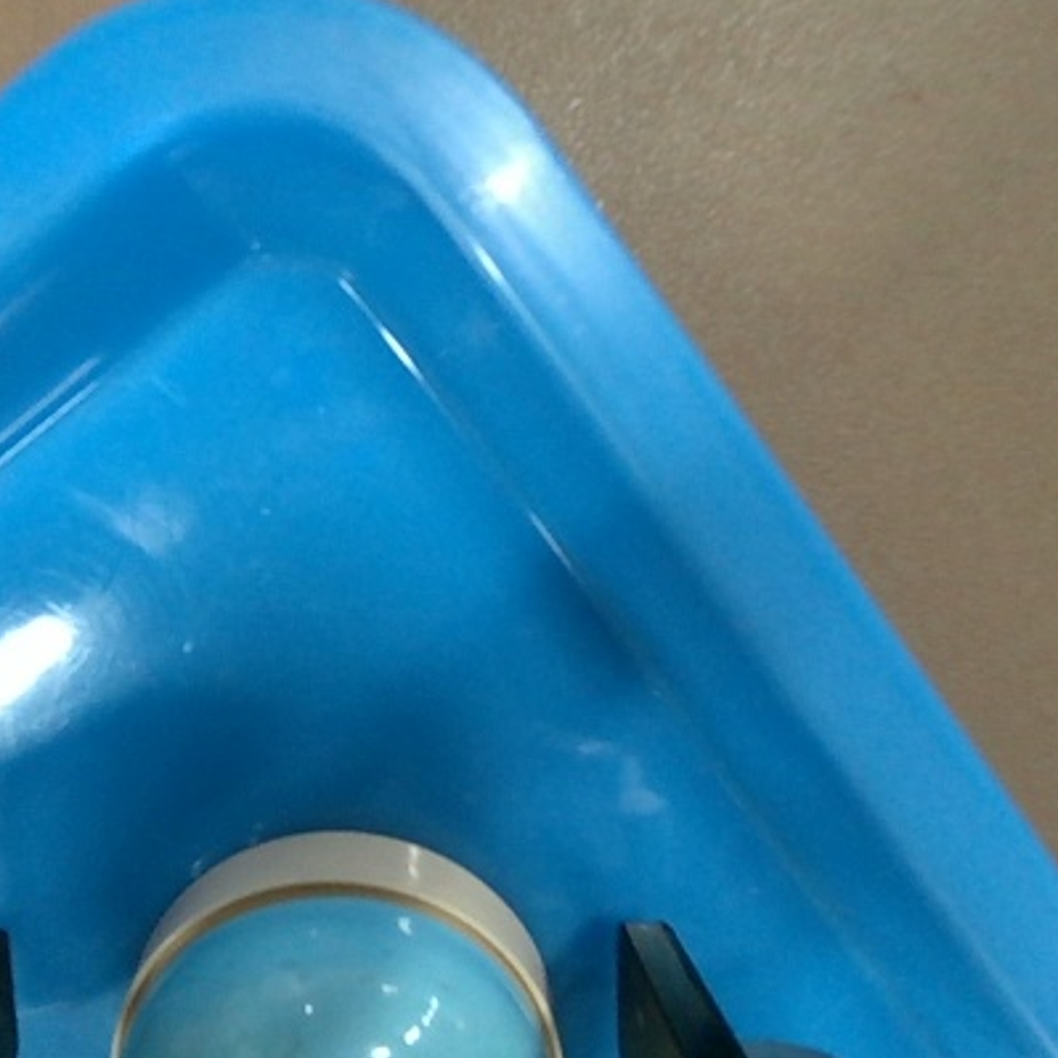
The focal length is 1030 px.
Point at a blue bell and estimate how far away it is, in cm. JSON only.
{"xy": [338, 1046], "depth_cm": 11.7}
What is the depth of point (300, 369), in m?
0.13
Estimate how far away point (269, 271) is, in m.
0.13
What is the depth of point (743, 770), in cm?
14.0
